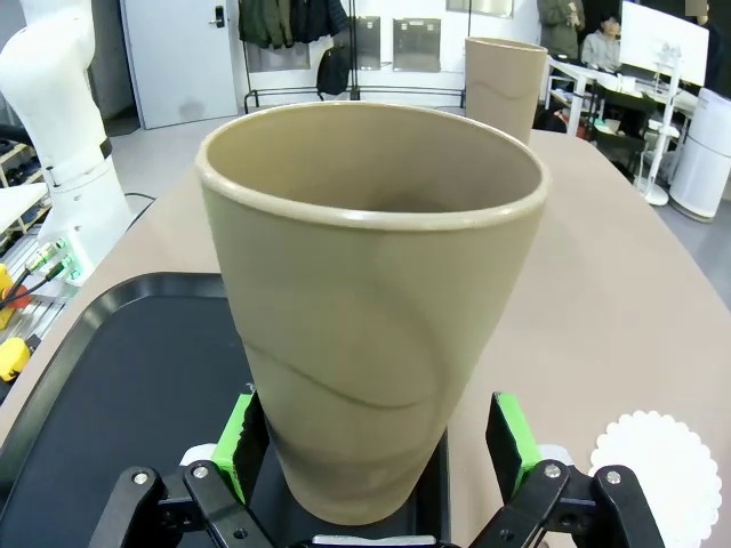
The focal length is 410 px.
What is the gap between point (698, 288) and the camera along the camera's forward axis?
298 millimetres

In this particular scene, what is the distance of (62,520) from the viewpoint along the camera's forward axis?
0.155 metres

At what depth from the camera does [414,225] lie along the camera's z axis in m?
0.060

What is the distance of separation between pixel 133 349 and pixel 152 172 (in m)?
2.916

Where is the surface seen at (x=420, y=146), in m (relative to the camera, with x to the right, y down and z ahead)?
(0.016, -0.042, 0.118)

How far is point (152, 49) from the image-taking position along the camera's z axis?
10.200 feet

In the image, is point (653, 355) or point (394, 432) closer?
point (394, 432)

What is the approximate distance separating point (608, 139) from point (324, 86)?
7.903 ft

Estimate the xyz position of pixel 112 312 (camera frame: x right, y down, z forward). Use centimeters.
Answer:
(-19.9, 2.0, 28.1)

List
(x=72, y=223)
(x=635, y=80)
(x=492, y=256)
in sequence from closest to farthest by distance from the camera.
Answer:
1. (x=492, y=256)
2. (x=72, y=223)
3. (x=635, y=80)

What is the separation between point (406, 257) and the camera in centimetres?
6.3

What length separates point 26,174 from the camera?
80.21 inches

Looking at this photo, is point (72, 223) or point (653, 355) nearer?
point (653, 355)

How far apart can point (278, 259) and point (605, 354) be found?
0.849 feet

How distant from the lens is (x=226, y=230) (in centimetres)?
7.1

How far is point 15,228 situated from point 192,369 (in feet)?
9.016

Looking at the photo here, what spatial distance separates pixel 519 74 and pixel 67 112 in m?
0.528

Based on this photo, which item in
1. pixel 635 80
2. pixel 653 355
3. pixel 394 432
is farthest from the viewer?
pixel 635 80

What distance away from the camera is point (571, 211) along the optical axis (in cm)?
39.6

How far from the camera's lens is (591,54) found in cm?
273.7

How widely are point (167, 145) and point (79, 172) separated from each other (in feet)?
10.320

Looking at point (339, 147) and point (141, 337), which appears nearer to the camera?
point (339, 147)

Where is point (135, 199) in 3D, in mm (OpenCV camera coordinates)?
(-1495, -569, 2343)
